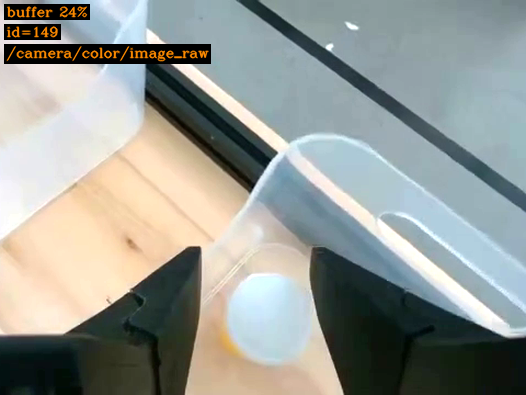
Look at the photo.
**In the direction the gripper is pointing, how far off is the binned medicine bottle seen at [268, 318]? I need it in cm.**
About 2.4 cm.

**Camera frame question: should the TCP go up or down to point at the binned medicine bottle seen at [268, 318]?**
Down.

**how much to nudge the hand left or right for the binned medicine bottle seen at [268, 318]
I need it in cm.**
Right by 0.6 cm.

